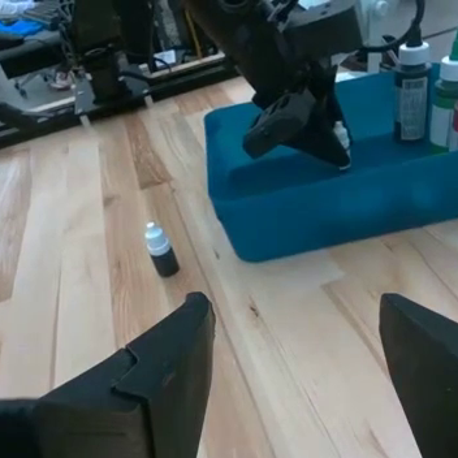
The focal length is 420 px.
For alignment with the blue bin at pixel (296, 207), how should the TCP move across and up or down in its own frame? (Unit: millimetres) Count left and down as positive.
-18, 34
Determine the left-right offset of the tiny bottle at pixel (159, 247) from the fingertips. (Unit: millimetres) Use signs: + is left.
89
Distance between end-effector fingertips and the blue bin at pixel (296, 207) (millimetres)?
207
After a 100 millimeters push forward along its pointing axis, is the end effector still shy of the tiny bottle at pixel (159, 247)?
Yes
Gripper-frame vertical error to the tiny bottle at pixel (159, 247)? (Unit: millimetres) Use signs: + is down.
71
